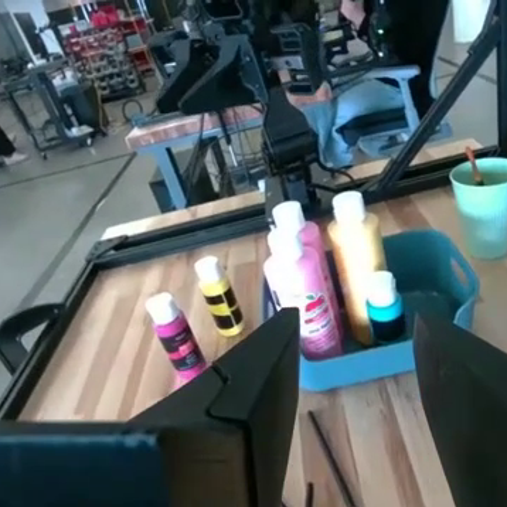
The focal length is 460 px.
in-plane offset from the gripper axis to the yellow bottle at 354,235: right by 21 mm; down by 67 mm
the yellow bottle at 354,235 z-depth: 417 mm
